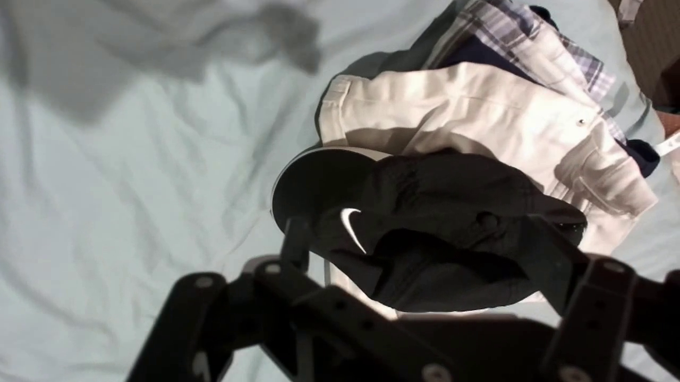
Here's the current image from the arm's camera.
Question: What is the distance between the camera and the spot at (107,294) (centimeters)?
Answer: around 38 cm

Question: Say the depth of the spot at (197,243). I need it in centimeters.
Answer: around 39 cm

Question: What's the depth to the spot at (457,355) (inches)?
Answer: around 3 in

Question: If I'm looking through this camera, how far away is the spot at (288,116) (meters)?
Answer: around 0.37 m

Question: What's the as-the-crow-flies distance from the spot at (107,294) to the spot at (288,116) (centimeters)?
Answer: around 25 cm

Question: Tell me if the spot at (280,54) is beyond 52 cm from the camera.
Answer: no

